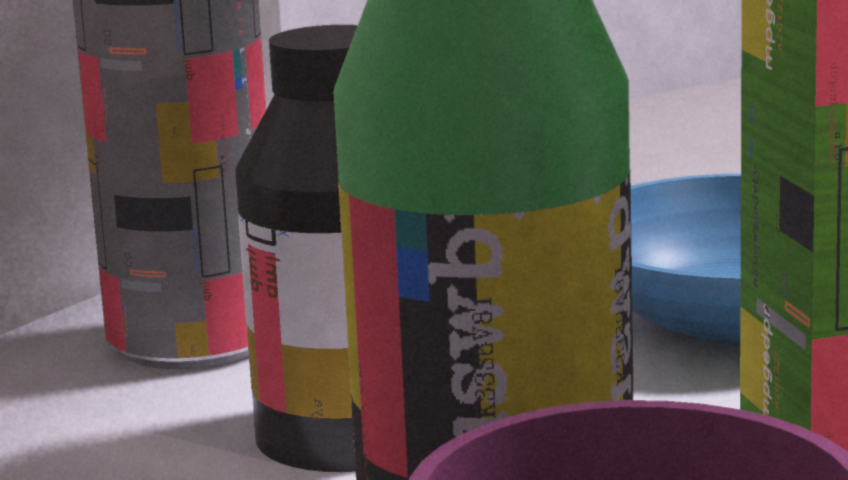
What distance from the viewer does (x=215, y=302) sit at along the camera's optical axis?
0.592 meters

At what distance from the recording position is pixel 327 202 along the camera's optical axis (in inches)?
19.81

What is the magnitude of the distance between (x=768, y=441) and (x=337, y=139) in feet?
0.341

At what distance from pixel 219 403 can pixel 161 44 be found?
3.99 inches

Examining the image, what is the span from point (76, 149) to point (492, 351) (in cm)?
30.2

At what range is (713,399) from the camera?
1.839 feet

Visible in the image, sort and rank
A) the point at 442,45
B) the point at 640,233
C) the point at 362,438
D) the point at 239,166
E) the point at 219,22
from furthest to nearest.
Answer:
the point at 640,233
the point at 219,22
the point at 239,166
the point at 362,438
the point at 442,45

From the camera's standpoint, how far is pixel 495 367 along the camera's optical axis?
38.0 cm

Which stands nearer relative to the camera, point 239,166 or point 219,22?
point 239,166

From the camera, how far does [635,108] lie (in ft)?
12.391

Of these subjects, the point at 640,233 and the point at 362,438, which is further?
the point at 640,233

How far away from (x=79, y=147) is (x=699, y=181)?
19.9 cm

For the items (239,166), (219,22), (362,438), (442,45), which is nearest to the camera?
(442,45)

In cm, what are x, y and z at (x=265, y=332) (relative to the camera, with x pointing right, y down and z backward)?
(-4.1, 2.4, -52.3)

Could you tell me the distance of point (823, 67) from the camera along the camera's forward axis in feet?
1.474

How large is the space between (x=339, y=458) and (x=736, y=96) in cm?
337.7

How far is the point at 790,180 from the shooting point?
1.540ft

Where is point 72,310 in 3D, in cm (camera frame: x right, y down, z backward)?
(-11.3, 2.3, -65.4)

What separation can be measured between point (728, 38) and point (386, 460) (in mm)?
3608

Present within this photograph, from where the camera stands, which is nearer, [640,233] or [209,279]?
[209,279]

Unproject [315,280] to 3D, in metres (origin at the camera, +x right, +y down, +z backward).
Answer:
(-0.027, 0.010, -0.510)

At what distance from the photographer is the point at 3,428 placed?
563 millimetres

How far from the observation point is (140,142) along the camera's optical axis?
1.890 ft
